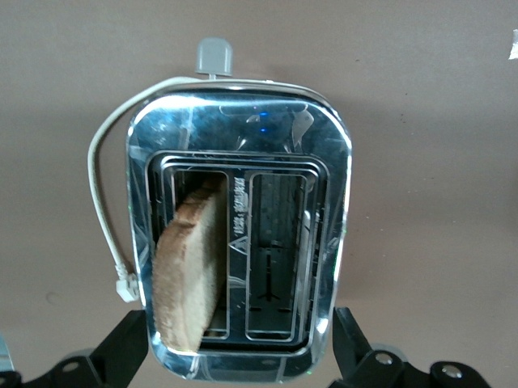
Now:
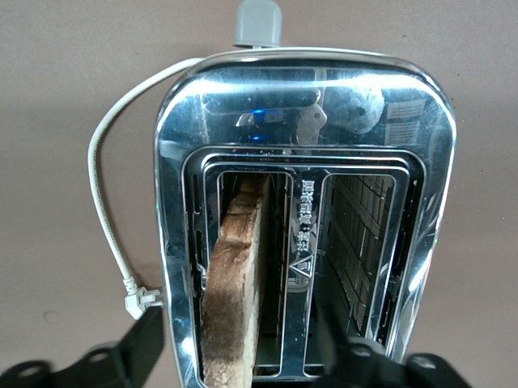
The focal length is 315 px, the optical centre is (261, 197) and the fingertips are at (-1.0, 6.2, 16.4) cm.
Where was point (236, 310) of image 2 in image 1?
[176, 270]
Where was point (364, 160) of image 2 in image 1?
[284, 164]
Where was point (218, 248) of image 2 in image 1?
[171, 227]
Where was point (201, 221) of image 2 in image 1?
[161, 207]
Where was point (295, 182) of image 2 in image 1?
[229, 179]
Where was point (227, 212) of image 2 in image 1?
[183, 202]
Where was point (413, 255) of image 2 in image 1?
[325, 239]
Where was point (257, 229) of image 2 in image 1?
[209, 217]
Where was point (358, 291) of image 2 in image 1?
[294, 272]
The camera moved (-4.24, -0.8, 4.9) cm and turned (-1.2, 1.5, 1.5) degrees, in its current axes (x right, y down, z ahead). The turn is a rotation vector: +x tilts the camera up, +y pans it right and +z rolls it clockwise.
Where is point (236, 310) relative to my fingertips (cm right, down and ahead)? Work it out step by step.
Match in image 1: (176, 270)
Lens distortion: small
Corrected for the turn = (176, 270) rotated by (1.2, -1.5, -1.5) degrees = (169, 266)
Disparity in x = 169 − 236 = -67 px
Pixels from centre = 169 − 261 = -92 px
Depth = (focal length × move right − pixels from centre × move ahead) / disparity = (315 × (-4.24) − (-92) × 4.9) / (-67) = (-1335.6 − (-450.8)) / (-67) = -884.8 / (-67) = 13.2 cm
Right of the camera = (x − centre x) × depth / focal length = (236 − 261) × 13.2 / 315 = -1.0 cm
Down from the camera = (y − centre y) × depth / focal length = (310 − 197) × 13.2 / 315 = 4.7 cm
From the fingertips = (right, down, depth) − fingertips = (-1.0, 4.7, 13.2) − (-1.0, 6.2, 16.4) = (0.0, -1.5, -3.2) cm
Is that point where the fingertips would close? maybe
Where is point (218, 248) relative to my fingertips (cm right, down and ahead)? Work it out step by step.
Match in image 1: (171, 227)
Lens distortion: small
Corrected for the turn = (171, 227) rotated by (1.2, -1.5, -1.5) degrees = (163, 223)
Disparity in x = 163 − 218 = -55 px
Pixels from centre = 163 − 261 = -98 px
Depth = (focal length × move right − pixels from centre × move ahead) / disparity = (315 × (-4.24) − (-98) × 4.9) / (-55) = (-1335.6 − (-480.2)) / (-55) = -855.4 / (-55) = 15.6 cm
Right of the camera = (x − centre x) × depth / focal length = (218 − 261) × 15.6 / 315 = -2.1 cm
Down from the camera = (y − centre y) × depth / focal length = (248 − 197) × 15.6 / 315 = 2.5 cm
From the fingertips = (right, down, depth) − fingertips = (-2.1, 2.5, 15.6) − (-1.0, 6.2, 16.4) = (-1.1, -3.7, -0.8) cm
Is that point where the fingertips would close? no
